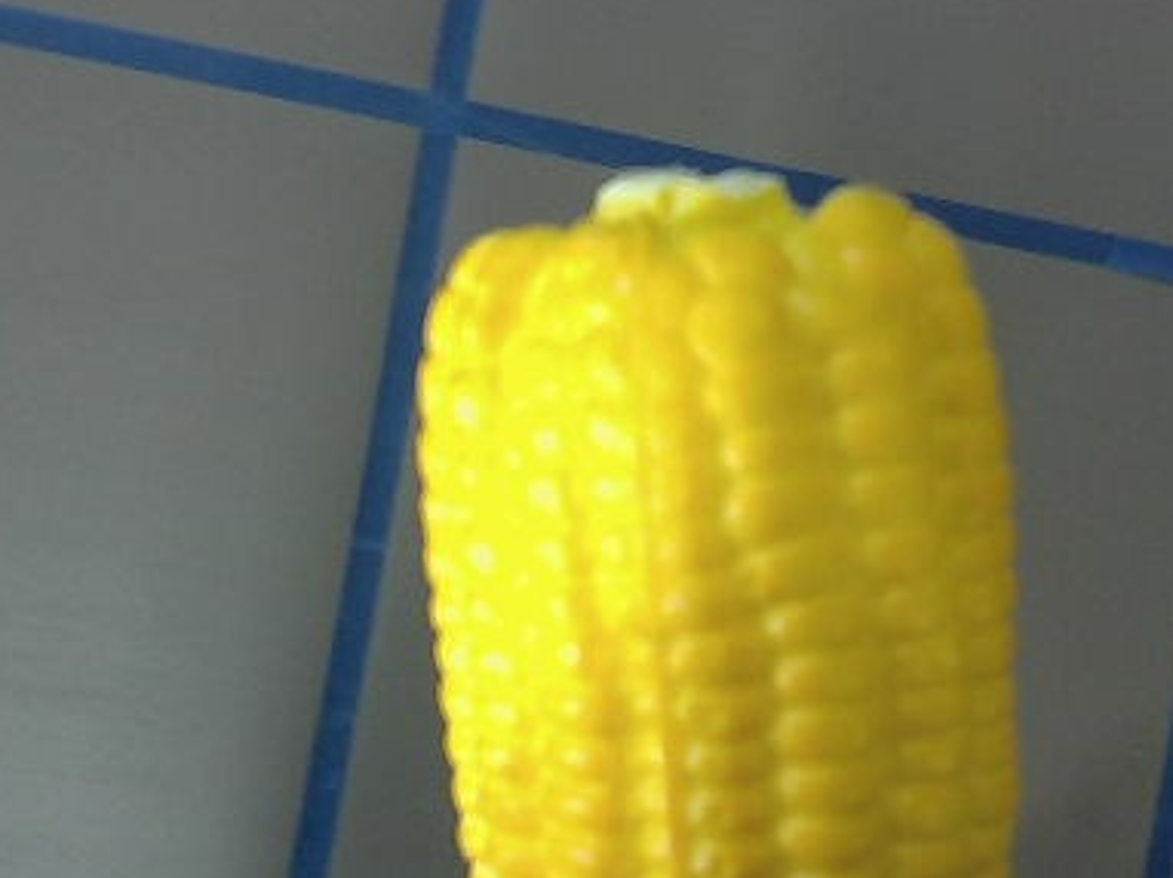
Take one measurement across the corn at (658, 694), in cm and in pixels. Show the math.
Actual size: about 4.7 cm
Edge pixels: (442, 704), (1013, 678)
Size in pixels = sqrt((1013 - 442)^2 + (704 - 678)^2) = 572 px
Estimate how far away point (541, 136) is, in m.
0.384
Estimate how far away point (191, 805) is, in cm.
37.5
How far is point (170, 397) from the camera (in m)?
0.372
